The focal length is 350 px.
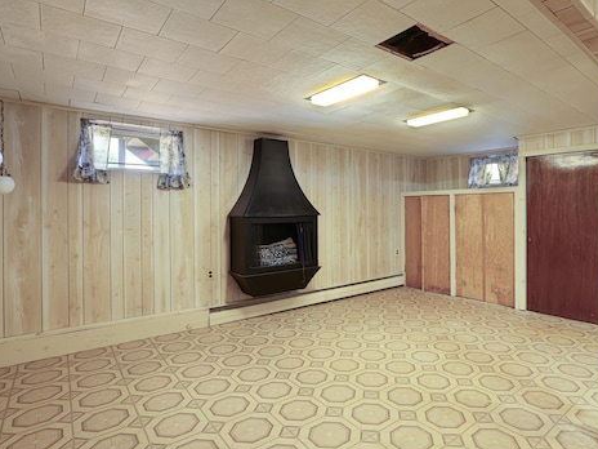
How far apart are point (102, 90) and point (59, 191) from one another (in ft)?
3.86

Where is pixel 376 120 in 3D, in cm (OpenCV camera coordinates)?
(89, -116, 382)

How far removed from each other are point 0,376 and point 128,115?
2574 mm

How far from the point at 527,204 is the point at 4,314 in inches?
228

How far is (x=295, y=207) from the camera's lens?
469cm

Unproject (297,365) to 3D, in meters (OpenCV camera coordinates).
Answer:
(0.01, 1.22, 3.16)

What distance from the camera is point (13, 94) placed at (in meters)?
3.34

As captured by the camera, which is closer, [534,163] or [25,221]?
[25,221]

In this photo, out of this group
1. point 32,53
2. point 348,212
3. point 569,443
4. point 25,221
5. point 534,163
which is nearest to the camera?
point 569,443

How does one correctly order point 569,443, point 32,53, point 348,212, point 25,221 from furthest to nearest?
point 348,212 → point 25,221 → point 32,53 → point 569,443

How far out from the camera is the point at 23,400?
113 inches

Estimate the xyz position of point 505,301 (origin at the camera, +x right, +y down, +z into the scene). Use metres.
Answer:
(2.92, 1.08, 4.67)

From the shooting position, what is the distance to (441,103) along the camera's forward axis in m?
3.15

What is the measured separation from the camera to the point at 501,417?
2.18 metres

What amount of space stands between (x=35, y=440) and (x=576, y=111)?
199 inches

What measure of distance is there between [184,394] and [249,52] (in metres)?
2.44

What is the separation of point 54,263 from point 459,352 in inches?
155

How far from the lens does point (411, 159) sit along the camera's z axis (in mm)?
6450

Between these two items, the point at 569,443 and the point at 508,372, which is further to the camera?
the point at 508,372

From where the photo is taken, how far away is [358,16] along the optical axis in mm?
1736

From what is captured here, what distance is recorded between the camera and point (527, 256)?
442 cm

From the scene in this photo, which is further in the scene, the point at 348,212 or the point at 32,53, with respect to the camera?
the point at 348,212

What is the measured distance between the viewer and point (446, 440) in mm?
2007
